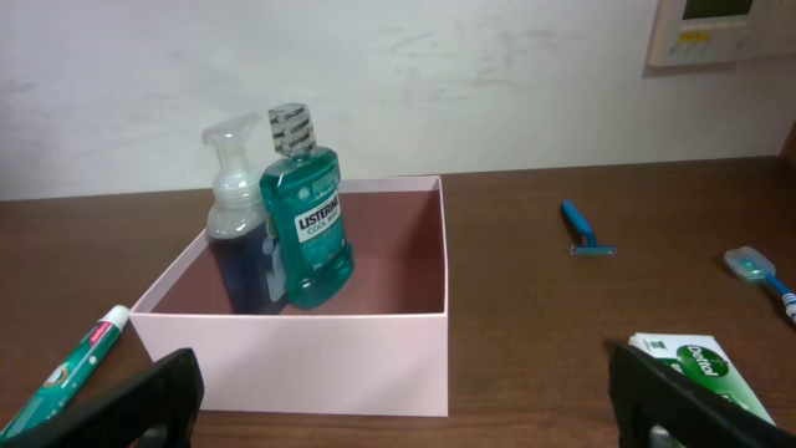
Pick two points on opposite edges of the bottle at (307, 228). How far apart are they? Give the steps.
Actual size ≈ 17.4 cm
Endpoints: (288, 105), (320, 304)
Size in pixels = √((320 - 288)² + (304 - 105)²) = 202 px
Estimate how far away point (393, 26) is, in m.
0.52
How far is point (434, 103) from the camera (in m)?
0.57
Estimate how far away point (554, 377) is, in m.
0.29
